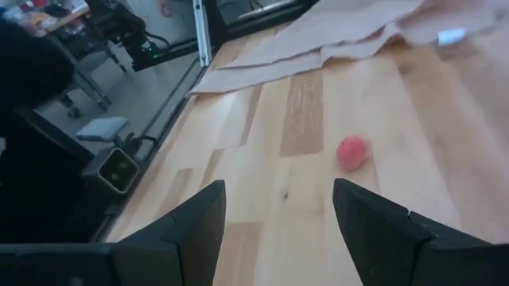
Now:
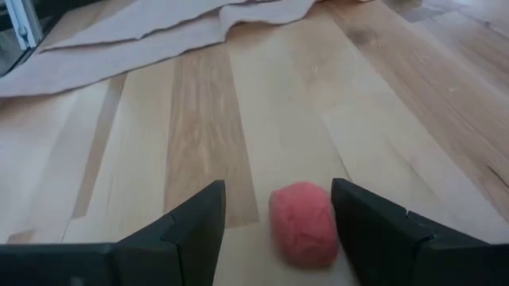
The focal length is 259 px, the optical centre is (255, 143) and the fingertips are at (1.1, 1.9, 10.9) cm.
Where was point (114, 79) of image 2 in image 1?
[256, 86]
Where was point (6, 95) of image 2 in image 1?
[200, 92]
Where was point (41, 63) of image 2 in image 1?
[218, 76]
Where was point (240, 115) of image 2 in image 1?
[323, 109]
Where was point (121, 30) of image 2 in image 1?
[260, 57]
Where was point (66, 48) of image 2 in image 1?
[230, 67]
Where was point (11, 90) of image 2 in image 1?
[203, 89]
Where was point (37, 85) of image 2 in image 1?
[215, 87]
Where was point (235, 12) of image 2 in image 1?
[330, 50]
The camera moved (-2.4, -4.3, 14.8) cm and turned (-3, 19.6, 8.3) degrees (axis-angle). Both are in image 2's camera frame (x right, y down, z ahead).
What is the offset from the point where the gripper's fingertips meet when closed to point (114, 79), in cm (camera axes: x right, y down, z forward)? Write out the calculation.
In image 1: (256, 86)
Lens distortion: small
Without the rotation = (256, 86) rotated by (3, -19.6, -8.3) degrees = (153, 75)
Shift in x = 153 - 114 = 39 px
Pixels from centre = 153 - 255 = -102 px
Depth = (focal length · move right - pixels from centre · move ahead) / shift = (259 · (-2.4) - (-102) · 14.8) / 39 = (-621.6 - (-1509.6)) / 39 = 888 / 39 = 22.8 cm
Right of the camera = (x - centre x) · depth / focal length = (114 - 255) · 22.8 / 259 = -12.4 cm
Down from the camera = (y - centre y) · depth / focal length = (79 - 143) · 22.8 / 259 = -5.6 cm
From the fingertips = (right, down, depth) - fingertips = (-12.4, -5.6, 22.8) - (1.1, 1.9, 10.9) = (-13.5, -7.5, 11.9) cm
Would the fingertips close on that exact spot? no
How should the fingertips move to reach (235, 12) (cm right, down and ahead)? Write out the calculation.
In image 1: (330, 50)
Lens distortion: small
Without the rotation = (330, 50) rotated by (3, -19.6, -8.3) degrees = (225, 34)
Shift in y = 34 - 12 = 22 px
Pixels from centre = 34 - 143 = -109 px
Depth = (focal length · move down - pixels from centre · move ahead) / shift = (259 · (-4.3) - (-109) · 14.8) / 22 = (-1113.7 - (-1613.2)) / 22 = 499.5 / 22 = 22.7 cm
Right of the camera ≈ -1.8 cm
Down from the camera ≈ -11.7 cm
From the fingertips = (right, down, depth) - fingertips = (-1.8, -11.7, 22.7) - (1.1, 1.9, 10.9) = (-2.9, -13.6, 11.8) cm
Would the fingertips close on that exact spot? no
